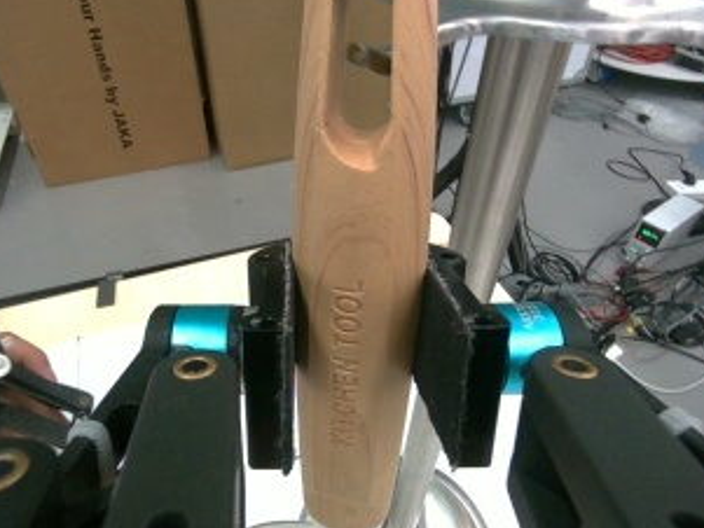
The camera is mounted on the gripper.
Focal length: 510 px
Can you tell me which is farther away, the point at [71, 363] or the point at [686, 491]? the point at [71, 363]
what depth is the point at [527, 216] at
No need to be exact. about 178cm
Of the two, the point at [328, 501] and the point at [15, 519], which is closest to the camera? the point at [15, 519]
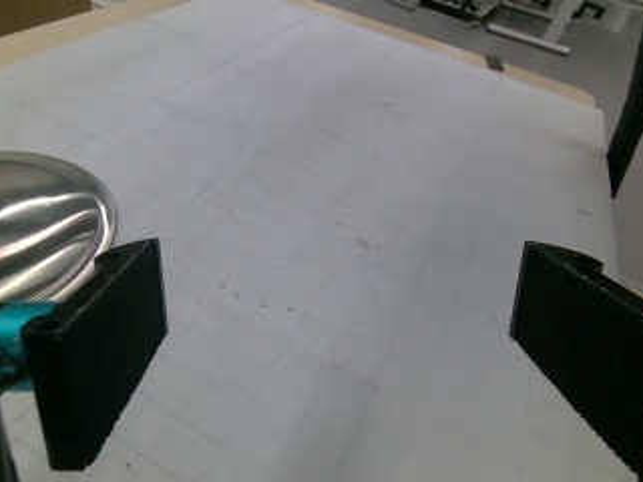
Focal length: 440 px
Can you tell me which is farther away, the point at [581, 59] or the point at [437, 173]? the point at [581, 59]
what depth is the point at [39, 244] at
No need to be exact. about 22cm
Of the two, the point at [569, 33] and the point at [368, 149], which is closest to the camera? the point at [368, 149]
